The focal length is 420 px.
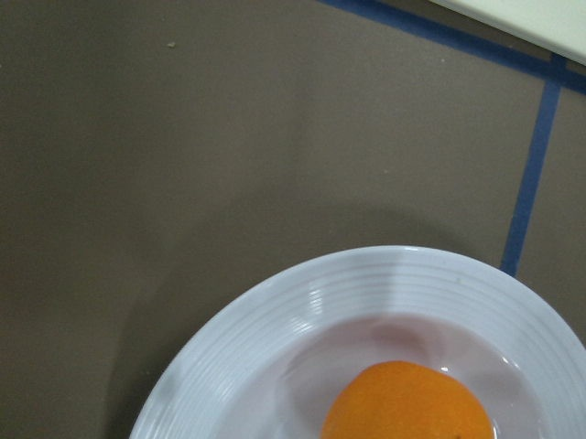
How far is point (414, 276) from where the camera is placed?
0.581 ft

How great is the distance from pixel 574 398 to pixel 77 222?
0.24 m

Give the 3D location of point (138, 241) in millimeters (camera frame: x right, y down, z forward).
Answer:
(-70, 9, 194)

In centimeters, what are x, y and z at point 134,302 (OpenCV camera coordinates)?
(-7.2, 3.7, 19.3)

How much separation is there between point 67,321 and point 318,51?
0.17 m

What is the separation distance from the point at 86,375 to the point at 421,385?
0.15m

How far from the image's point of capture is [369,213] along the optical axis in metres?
0.21

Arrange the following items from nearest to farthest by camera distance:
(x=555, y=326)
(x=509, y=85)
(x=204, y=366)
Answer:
(x=204, y=366)
(x=555, y=326)
(x=509, y=85)

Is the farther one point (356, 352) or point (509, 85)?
point (509, 85)

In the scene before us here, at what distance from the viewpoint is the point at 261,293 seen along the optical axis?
6.52 inches

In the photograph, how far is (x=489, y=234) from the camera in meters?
0.22

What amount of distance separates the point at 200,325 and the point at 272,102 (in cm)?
11.0

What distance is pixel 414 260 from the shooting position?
0.576ft

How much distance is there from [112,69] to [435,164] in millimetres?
160

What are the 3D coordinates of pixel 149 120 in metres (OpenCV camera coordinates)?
(-0.065, -0.046, 0.194)

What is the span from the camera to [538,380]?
0.624 feet

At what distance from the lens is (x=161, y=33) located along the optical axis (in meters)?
0.19

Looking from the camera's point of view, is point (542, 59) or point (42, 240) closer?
point (42, 240)

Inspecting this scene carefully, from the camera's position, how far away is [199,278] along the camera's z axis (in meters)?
0.20

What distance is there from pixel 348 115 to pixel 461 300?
0.329 feet

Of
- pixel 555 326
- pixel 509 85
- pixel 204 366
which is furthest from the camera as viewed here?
pixel 509 85

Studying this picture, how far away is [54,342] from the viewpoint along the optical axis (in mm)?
189
